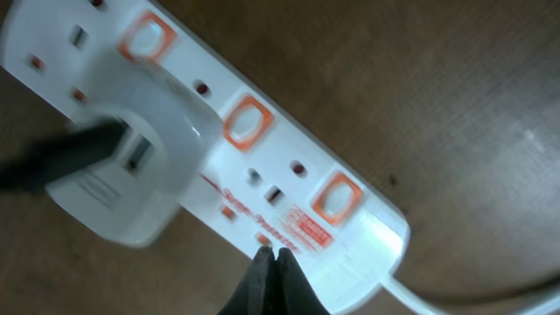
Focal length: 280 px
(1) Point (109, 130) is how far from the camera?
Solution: Approx. 9.0 centimetres.
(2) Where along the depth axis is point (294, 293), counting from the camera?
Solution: Approx. 6.3 centimetres.
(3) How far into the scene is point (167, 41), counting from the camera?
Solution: Approx. 12.1 centimetres.
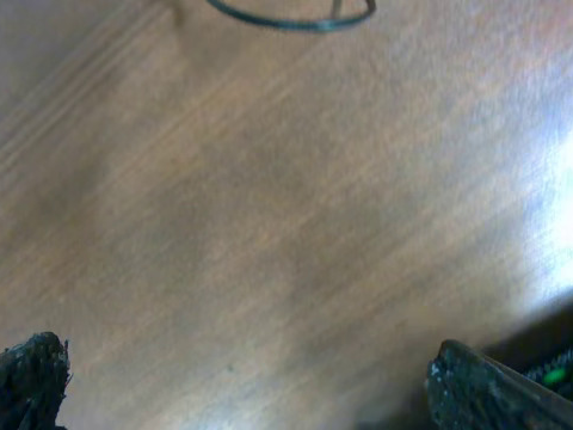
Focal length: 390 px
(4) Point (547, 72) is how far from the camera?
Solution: Approx. 23.0 centimetres.
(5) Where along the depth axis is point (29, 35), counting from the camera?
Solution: Approx. 29.6 centimetres.
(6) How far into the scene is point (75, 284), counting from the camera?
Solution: Approx. 29.6 centimetres.
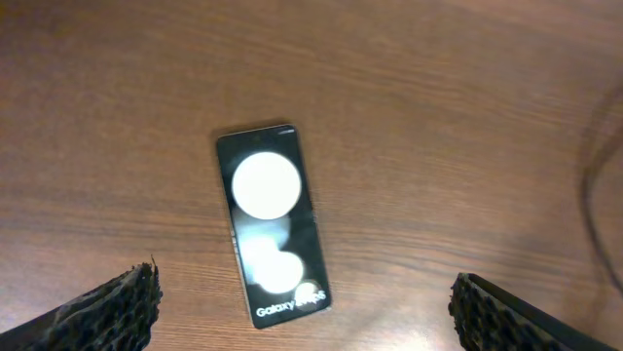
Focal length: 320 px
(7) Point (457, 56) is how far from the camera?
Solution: Approx. 31.8 centimetres.
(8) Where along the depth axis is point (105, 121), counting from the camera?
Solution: Approx. 25.1 centimetres.
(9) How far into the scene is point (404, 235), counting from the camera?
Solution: Approx. 30.0 centimetres.
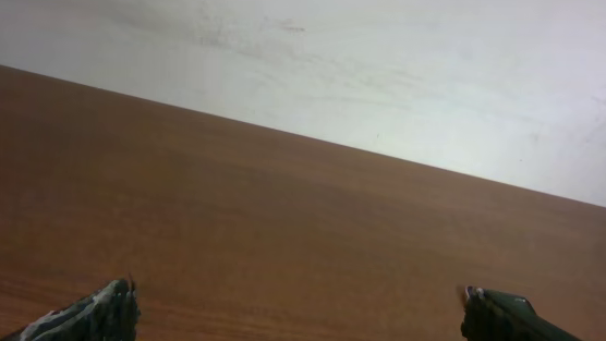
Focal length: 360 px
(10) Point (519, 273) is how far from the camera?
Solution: Approx. 41.8 centimetres.
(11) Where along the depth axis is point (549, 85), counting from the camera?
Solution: Approx. 56.1 centimetres.
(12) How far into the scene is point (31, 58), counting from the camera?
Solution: Approx. 58.3 centimetres.
